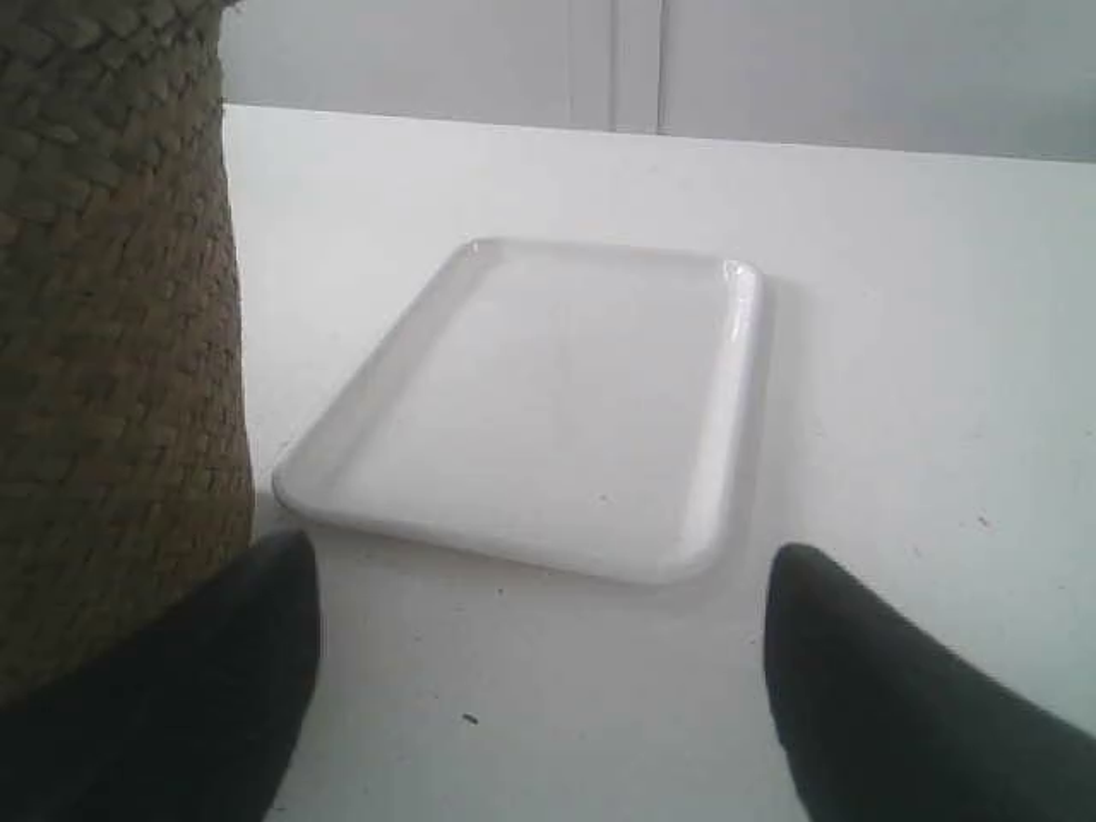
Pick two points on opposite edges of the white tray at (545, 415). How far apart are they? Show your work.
Real size ≈ 19.8 cm
Edge pixels: (360, 369), (742, 430)
Apparent size = √((742 - 360)² + (430 - 369)²) = 387 px
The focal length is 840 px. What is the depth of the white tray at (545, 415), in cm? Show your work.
Distance = focal length × real size / apparent size = 840 × 19.8 / 387 = 43.0 cm
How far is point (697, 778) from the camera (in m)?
0.263
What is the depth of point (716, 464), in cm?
37.1
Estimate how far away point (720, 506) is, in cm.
35.0
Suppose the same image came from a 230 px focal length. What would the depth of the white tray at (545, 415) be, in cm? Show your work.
Distance = focal length × real size / apparent size = 230 × 19.8 / 387 = 11.8 cm
